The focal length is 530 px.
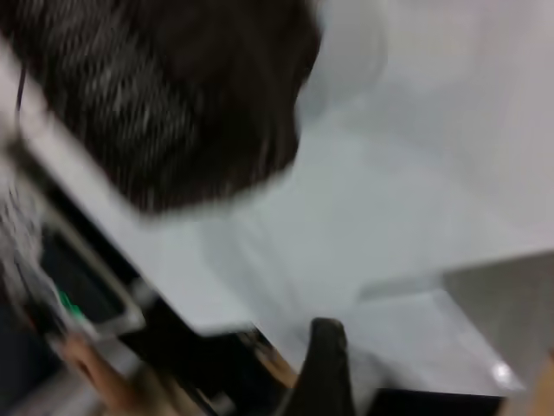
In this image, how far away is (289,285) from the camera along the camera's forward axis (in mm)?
556

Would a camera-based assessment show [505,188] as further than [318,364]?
Yes

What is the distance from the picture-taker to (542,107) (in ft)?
0.862

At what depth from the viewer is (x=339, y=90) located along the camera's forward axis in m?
0.342

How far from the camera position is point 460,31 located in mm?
268

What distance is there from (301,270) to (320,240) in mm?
65

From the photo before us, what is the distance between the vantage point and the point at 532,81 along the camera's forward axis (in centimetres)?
25.9

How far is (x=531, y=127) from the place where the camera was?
0.272m

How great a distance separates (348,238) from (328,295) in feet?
0.327

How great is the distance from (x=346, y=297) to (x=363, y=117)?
0.210m

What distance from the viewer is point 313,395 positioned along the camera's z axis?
3.60 inches

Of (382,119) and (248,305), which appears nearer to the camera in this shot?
(382,119)

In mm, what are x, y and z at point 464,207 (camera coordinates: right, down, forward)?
(121, -3, 333)

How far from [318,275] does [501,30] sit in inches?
11.72

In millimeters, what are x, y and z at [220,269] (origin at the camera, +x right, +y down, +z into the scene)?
(-64, 71, 649)

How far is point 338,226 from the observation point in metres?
0.435

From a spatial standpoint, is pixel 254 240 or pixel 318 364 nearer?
pixel 318 364

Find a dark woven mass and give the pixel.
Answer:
(173, 95)
